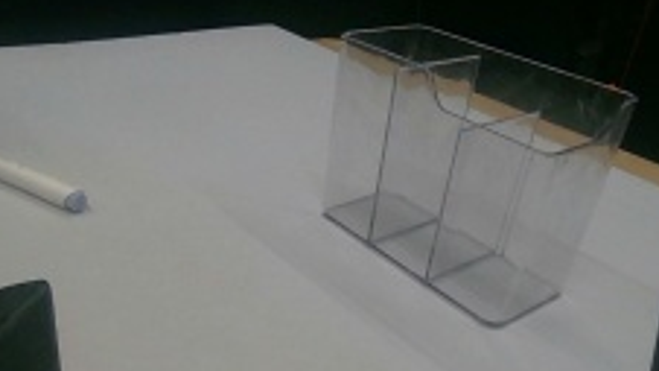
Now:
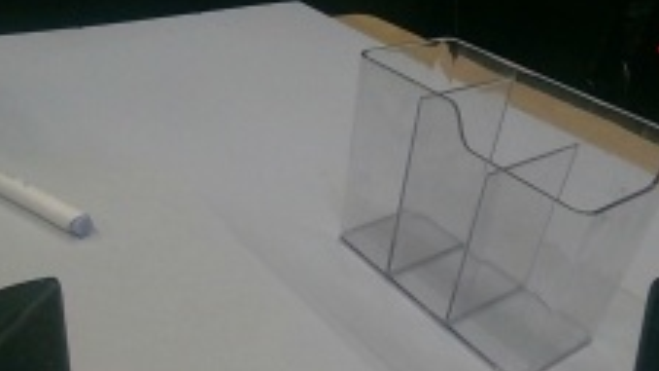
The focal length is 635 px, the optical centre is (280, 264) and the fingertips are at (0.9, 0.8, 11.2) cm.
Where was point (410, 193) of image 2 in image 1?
[386, 176]
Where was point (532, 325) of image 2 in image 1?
[506, 281]
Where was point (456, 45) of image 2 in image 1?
[427, 31]
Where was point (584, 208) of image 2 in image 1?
[548, 150]
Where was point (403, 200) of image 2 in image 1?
[380, 183]
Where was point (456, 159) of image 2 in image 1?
[431, 121]
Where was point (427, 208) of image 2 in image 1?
[402, 191]
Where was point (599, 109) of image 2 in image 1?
[557, 81]
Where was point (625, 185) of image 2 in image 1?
[583, 140]
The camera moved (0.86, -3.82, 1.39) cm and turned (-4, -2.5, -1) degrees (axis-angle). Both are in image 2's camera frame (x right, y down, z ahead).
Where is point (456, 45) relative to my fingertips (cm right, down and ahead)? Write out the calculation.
Same point in image 1: (427, 31)
Lens distortion: small
Without the rotation = (427, 31) rotated by (4, 2.5, 1) degrees = (466, -21)
Parallax in y = -21 − 45 = -66 px
Pixels from centre = -21 − 264 = -285 px
Depth = (focal length × move down − pixels from centre × move ahead) / parallax = (635 × (-3.82) − (-285) × 1.39) / (-66) = (-2425.7 − (-396.15)) / (-66) = -2029.55 / (-66) = 30.8 cm
Right of the camera = (x − centre x) × depth / focal length = (456 − 280) × 30.8 / 635 = 8.5 cm
Down from the camera = (y − centre y) × depth / focal length = (45 − 264) × 30.8 / 635 = -10.6 cm
Offset = (right, down, depth) − fingertips = (8.5, -10.6, 30.8) − (0.9, 0.8, 11.2) = (7.6, -11.4, 19.6) cm
Between the fingers? no
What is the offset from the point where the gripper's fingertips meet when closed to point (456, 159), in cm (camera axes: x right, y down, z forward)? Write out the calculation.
Same point in image 1: (431, 121)
Lens distortion: small
Without the rotation = (431, 121) rotated by (4, 2.5, 1) degrees = (467, 75)
Parallax in y = 75 − 159 = -84 px
Pixels from centre = 75 − 264 = -189 px
Depth = (focal length × move down − pixels from centre × move ahead) / parallax = (635 × (-3.82) − (-189) × 1.39) / (-84) = (-2425.7 − (-262.71)) / (-84) = -2162.99 / (-84) = 25.7 cm
Right of the camera = (x − centre x) × depth / focal length = (456 − 280) × 25.7 / 635 = 7.1 cm
Down from the camera = (y − centre y) × depth / focal length = (159 − 264) × 25.7 / 635 = -4.2 cm
Offset = (right, down, depth) − fingertips = (7.1, -4.2, 25.7) − (0.9, 0.8, 11.2) = (6.2, -5.0, 14.5) cm
Between the fingers? no
